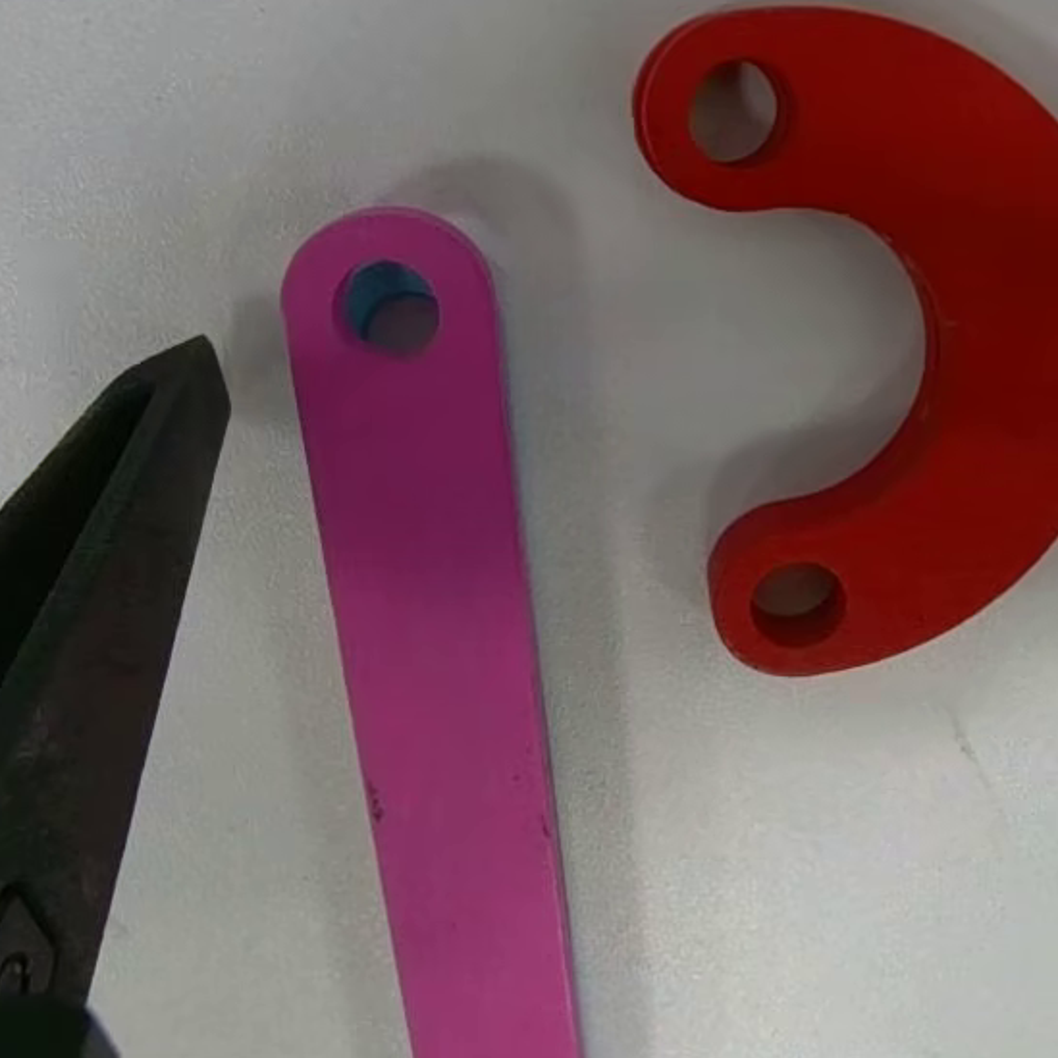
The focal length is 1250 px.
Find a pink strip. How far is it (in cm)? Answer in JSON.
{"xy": [397, 415], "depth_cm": 11.8}
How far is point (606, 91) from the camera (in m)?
0.118
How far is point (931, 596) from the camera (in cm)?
12.8
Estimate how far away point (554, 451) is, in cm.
13.1
